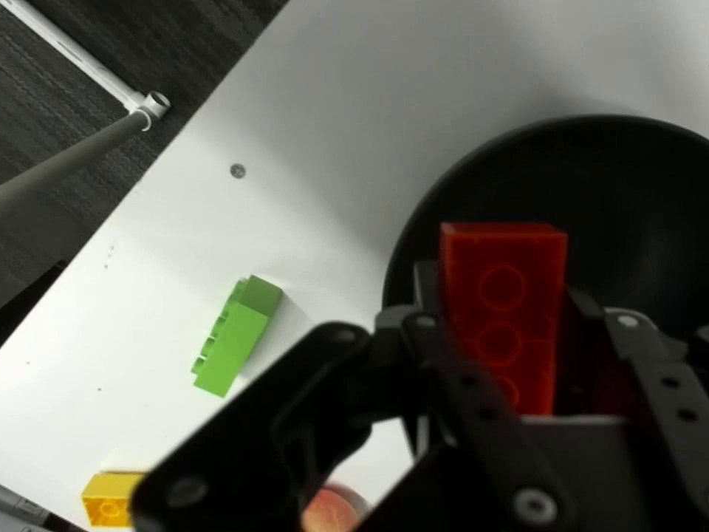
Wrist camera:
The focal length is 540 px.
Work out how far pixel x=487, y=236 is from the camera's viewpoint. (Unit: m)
about 0.151 meters

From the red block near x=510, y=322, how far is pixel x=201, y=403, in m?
about 0.263 meters

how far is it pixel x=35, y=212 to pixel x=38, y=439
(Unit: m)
about 0.910 meters

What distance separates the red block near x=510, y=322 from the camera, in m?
about 0.153 meters

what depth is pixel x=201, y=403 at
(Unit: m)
about 0.360 meters

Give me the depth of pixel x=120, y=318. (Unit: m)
about 0.336 meters

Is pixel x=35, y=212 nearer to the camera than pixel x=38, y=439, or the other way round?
pixel x=38, y=439

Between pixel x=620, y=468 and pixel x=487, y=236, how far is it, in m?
about 0.080 meters

